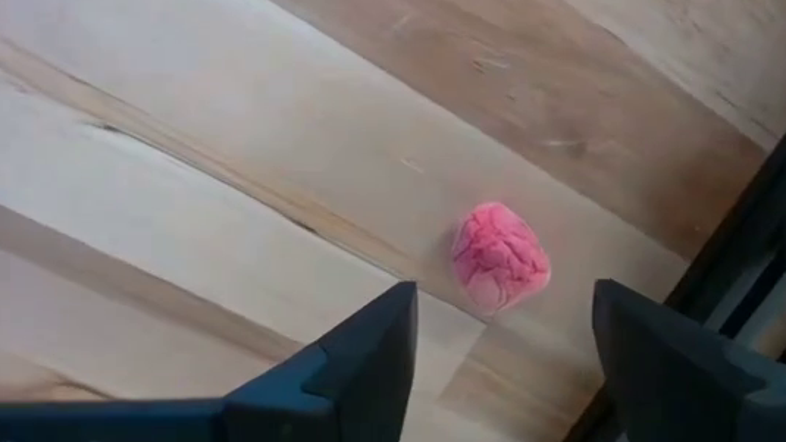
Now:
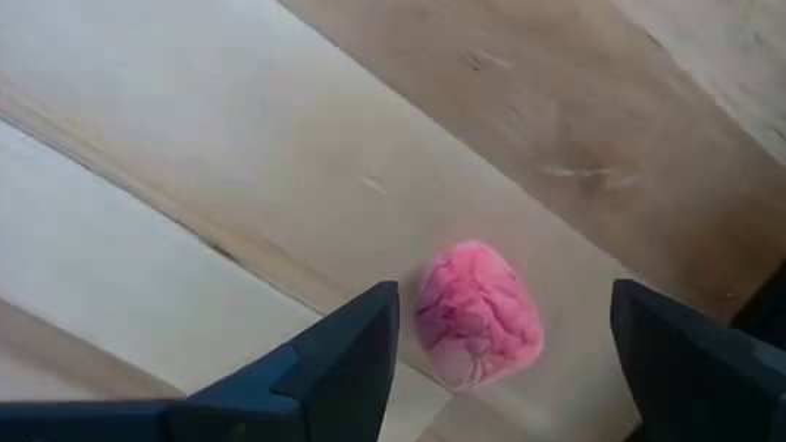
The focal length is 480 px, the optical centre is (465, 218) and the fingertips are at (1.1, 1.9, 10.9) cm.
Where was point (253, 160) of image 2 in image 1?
[319, 155]
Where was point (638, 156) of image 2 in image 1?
[611, 125]
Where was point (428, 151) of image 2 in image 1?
[449, 137]
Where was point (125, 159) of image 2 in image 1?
[228, 162]
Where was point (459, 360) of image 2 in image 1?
[488, 287]
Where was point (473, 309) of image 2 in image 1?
[496, 248]
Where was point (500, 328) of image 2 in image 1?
[517, 260]
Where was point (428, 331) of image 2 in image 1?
[464, 269]
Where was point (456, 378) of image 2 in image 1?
[487, 301]
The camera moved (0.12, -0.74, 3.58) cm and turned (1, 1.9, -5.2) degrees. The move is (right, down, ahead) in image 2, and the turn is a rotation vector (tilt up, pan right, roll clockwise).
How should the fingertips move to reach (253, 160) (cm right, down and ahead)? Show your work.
Match in image 1: (319, 155)
Lens distortion: small
With the camera's turn undone = (319, 155) rotated by (-1, -1.9, 5.2) degrees = (308, 149)
Shift in x = 308 - 253 = 55 px
Pixels from centre = 308 - 465 = -157 px
Depth = (focal length * move right - pixels from centre * move ahead) / shift = (480 * 0.12 - (-157) * 3.58) / 55 = (57.6 - (-562.06)) / 55 = 619.66 / 55 = 11.3 cm
Right of the camera = (x - centre x) * depth / focal length = (253 - 465) * 11.3 / 480 = -5.0 cm
Down from the camera = (y - centre y) * depth / focal length = (160 - 218) * 11.3 / 480 = -1.4 cm
From the fingertips = (right, down, depth) - fingertips = (-5.0, -1.4, 11.3) - (1.1, 1.9, 10.9) = (-6.1, -3.3, 0.4) cm
Between the fingers? no
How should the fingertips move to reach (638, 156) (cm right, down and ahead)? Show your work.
Match in image 1: (611, 125)
Lens distortion: small
With the camera's turn undone = (611, 125) rotated by (-1, -1.9, 5.2) degrees = (601, 147)
Shift in x = 601 - 638 = -37 px
Pixels from centre = 601 - 465 = 136 px
Depth = (focal length * move right - pixels from centre * move ahead) / shift = (480 * 0.12 - 136 * 3.58) / (-37) = (57.6 - 486.88) / (-37) = -429.28 / (-37) = 11.6 cm
Right of the camera = (x - centre x) * depth / focal length = (638 - 465) * 11.6 / 480 = 4.2 cm
Down from the camera = (y - centre y) * depth / focal length = (156 - 218) * 11.6 / 480 = -1.5 cm
From the fingertips = (right, down, depth) - fingertips = (4.2, -1.5, 11.6) - (1.1, 1.9, 10.9) = (3.1, -3.4, 0.7) cm
Between the fingers? no
